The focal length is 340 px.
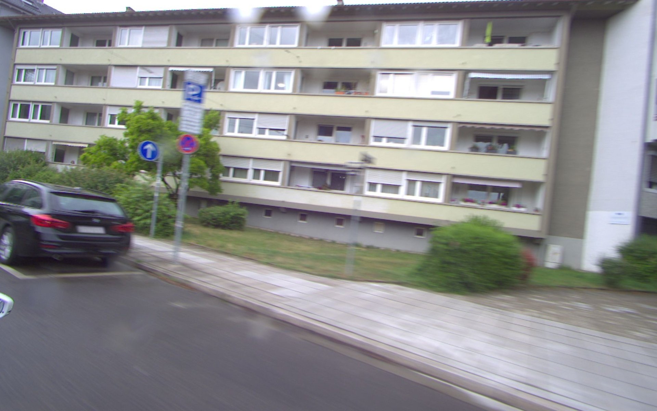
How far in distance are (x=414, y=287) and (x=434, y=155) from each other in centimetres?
1199

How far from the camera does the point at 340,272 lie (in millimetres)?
8624

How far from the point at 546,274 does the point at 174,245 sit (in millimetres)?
12879

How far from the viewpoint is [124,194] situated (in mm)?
12537

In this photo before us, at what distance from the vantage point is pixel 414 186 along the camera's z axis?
19.0 meters

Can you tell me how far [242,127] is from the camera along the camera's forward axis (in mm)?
23780

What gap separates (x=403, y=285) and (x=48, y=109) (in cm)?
3420

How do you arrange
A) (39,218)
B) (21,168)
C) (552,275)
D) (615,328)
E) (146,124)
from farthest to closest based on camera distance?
(21,168) > (146,124) > (552,275) > (615,328) > (39,218)

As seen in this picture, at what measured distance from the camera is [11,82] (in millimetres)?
26189

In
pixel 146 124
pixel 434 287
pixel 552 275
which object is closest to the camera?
pixel 434 287

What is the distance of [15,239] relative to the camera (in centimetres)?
558

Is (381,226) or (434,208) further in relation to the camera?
(381,226)

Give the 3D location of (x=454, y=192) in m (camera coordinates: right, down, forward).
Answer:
(7.19, -1.20, 19.45)

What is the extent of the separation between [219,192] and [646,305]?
681 inches

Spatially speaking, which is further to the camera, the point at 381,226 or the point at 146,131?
the point at 381,226

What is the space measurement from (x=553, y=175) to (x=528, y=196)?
1819 millimetres

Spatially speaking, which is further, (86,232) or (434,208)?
(434,208)

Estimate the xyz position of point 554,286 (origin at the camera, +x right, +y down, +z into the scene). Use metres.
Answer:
(6.82, 2.10, 10.26)

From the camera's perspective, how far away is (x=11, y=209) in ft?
18.5

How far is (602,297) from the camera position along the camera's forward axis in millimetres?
9604

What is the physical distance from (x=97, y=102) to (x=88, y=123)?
343 centimetres

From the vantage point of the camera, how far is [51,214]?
5516 millimetres

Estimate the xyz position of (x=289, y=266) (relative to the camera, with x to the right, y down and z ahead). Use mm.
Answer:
(-1026, 1248, 8492)
